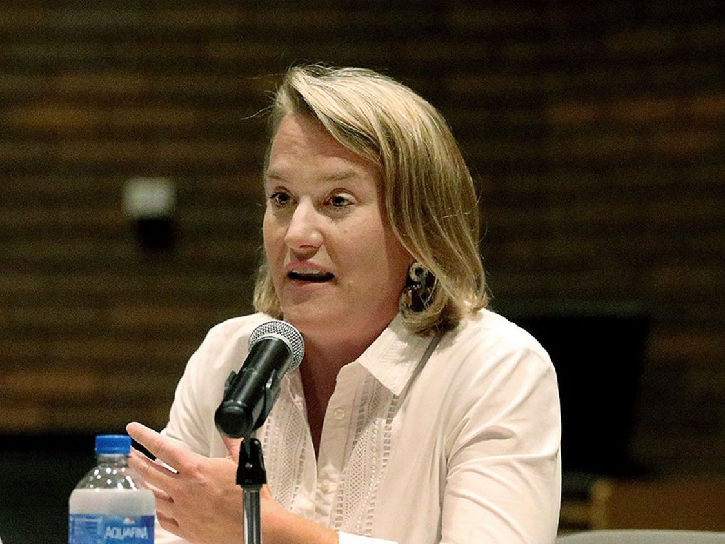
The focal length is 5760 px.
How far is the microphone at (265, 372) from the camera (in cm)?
485.7
